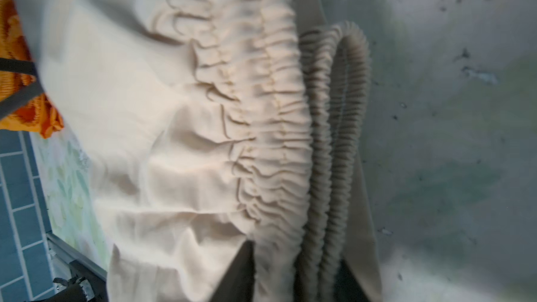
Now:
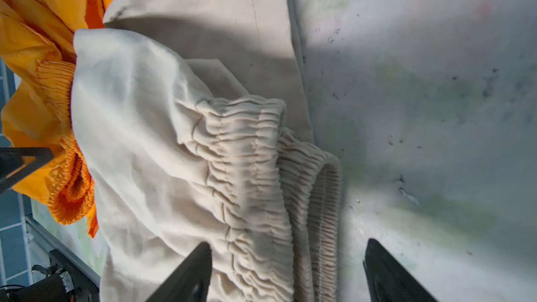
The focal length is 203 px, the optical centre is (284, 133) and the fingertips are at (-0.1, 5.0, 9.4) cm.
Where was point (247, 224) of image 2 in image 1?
[251, 127]
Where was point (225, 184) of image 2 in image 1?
[218, 66]
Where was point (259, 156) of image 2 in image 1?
out of view
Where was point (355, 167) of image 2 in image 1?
[395, 61]
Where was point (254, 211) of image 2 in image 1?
[259, 94]
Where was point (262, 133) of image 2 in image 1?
out of view
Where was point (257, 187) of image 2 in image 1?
[263, 51]
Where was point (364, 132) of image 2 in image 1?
[402, 8]
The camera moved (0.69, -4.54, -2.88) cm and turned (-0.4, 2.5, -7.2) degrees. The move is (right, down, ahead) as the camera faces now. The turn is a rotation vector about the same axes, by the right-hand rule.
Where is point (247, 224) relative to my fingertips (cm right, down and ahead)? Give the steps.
In image 1: (251, 127)
Lens distortion: small
Without the rotation = (251, 127) rotated by (0.4, -2.5, 7.2) degrees = (243, 121)
Shift in y = 121 − 224 = -103 px
Pixels from centre = 121 − 133 = -12 px
Depth = (focal length × move down − pixels from centre × move ahead) / shift = (203 × (-4.54) − (-12) × (-2.88)) / (-103) = (-921.62 − 34.56) / (-103) = -956.18 / (-103) = 9.3 cm
Right of the camera ≈ -1.7 cm
Down from the camera ≈ 3.9 cm
From the fingertips = (right, down, depth) − fingertips = (-1.7, 3.9, 9.3) − (-0.1, 5.0, 9.4) = (-1.6, -1.1, -0.1) cm
Would the fingertips close on that exact spot? maybe
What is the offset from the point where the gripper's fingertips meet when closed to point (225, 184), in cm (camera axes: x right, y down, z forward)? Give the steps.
In image 1: (218, 66)
Lens distortion: small
Without the rotation = (218, 66) rotated by (0.4, -2.5, 7.2) degrees = (217, 55)
Shift in y = 55 − 184 = -129 px
Pixels from centre = 55 − 133 = -78 px
Depth = (focal length × move down − pixels from centre × move ahead) / shift = (203 × (-4.54) − (-78) × (-2.88)) / (-129) = (-921.62 − 224.64) / (-129) = -1146.26 / (-129) = 8.9 cm
Right of the camera = (x − centre x) × depth / focal length = (225 − 284) × 8.9 / 203 = -2.6 cm
Down from the camera = (y − centre y) × depth / focal length = (184 − 133) × 8.9 / 203 = 2.2 cm
From the fingertips = (right, down, depth) − fingertips = (-2.6, 2.2, 8.9) − (-0.1, 5.0, 9.4) = (-2.5, -2.8, -0.5) cm
Would the fingertips close on that exact spot? no
